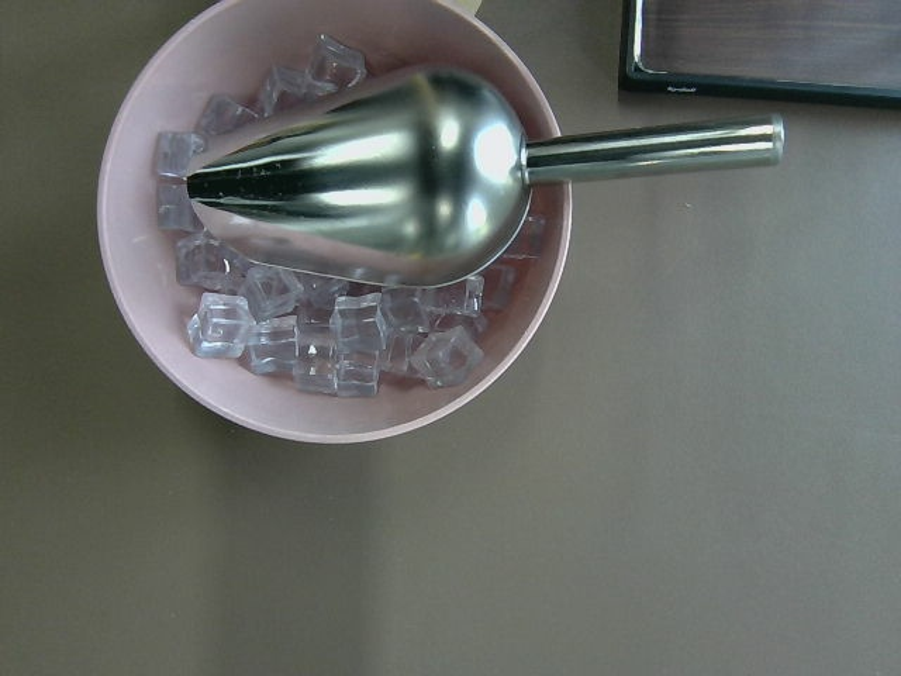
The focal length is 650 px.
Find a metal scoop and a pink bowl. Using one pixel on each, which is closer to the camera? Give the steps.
Metal scoop: pixel (396, 186), depth: about 26.2 cm
Pink bowl: pixel (223, 52), depth: about 29.6 cm
Depths: 26.2 < 29.6
Closer: metal scoop
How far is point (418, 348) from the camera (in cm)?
31.1
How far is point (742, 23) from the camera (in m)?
0.371
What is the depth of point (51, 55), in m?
0.376
